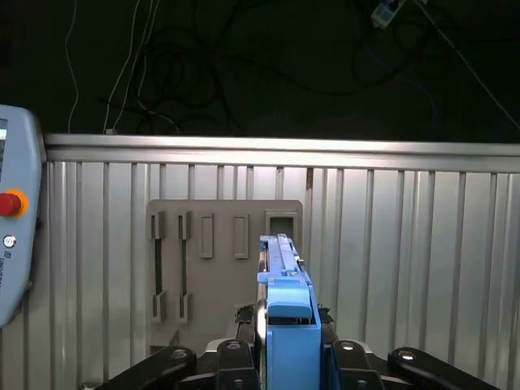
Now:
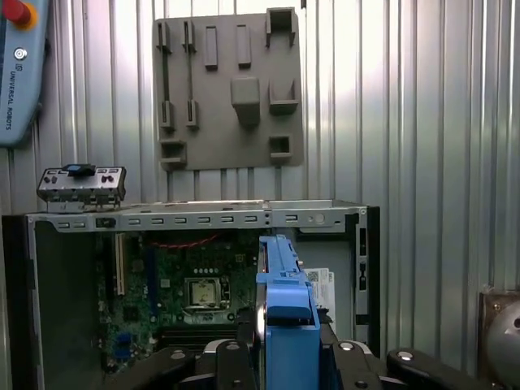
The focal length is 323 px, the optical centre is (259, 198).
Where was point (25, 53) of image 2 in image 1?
[14, 240]
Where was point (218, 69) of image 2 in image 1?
[213, 261]
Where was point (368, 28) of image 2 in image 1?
[379, 221]
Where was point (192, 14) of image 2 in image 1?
[189, 197]
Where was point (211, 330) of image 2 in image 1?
out of view
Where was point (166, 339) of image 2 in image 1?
out of view
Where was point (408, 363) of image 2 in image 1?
on the gripper
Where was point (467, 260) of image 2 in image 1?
out of view
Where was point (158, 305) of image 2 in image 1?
out of view
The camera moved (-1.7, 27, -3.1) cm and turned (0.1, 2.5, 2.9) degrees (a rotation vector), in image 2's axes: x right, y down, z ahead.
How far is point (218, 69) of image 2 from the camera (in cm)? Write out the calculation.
In image 1: (213, 261)
Lens distortion: small
Corrected for the turn = (213, 261) rotated by (-0.1, -2.5, -2.9) degrees = (202, 265)
Shift in y = 265 − 69 = 196 px
Pixels from centre = 265 − 198 = 67 px
Depth = (focal length × move down − pixels from centre × move ahead) / shift = (323 × 27 − 67 × (-3.1)) / 196 = (8721 − (-207.7)) / 196 = 8928.7 / 196 = 45.6 cm
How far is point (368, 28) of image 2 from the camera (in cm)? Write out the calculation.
In image 1: (379, 221)
Lens distortion: small
Corrected for the turn = (379, 221) rotated by (-0.1, -2.5, -2.9) degrees = (364, 216)
Shift in y = 216 − 28 = 188 px
Pixels from centre = 216 − 198 = 18 px
Depth = (focal length × move down − pixels from centre × move ahead) / shift = (323 × 27 − 18 × (-3.1)) / 188 = (8721 − (-55.8)) / 188 = 8776.8 / 188 = 46.7 cm
